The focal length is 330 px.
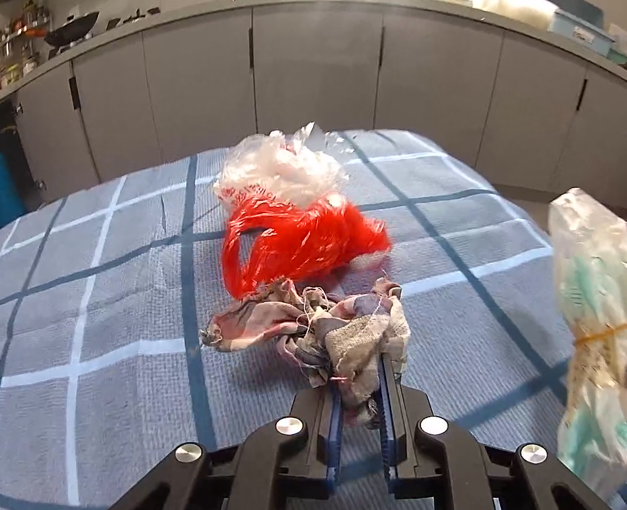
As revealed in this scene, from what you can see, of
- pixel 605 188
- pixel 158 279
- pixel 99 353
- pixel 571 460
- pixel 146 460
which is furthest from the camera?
pixel 605 188

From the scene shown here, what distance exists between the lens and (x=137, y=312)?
214 mm

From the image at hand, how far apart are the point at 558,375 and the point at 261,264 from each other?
202 mm

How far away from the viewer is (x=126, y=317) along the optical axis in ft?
0.692

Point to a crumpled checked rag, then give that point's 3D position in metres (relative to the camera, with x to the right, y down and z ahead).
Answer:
[336, 330], at (0.007, 0.023, 0.099)

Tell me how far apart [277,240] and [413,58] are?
3.401 ft

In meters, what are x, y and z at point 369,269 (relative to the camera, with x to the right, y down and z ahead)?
(0.042, 0.011, 0.243)

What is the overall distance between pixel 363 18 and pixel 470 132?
57.5 centimetres

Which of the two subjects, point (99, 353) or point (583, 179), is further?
point (583, 179)

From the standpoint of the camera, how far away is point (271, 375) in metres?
0.180

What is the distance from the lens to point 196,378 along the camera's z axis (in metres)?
0.178

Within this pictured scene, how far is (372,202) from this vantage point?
0.311m

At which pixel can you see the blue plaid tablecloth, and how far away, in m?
[92, 306], 0.223 m

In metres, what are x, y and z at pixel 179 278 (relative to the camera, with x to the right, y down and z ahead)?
(-0.104, 0.016, 0.237)

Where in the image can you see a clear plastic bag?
(283, 168)

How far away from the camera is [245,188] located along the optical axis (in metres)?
0.255

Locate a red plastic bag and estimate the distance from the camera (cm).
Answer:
[299, 239], 19.3 cm

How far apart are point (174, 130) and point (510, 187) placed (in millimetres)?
1391

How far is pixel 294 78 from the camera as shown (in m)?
1.000

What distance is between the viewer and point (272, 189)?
0.845 ft

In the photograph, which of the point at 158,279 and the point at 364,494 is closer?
the point at 364,494
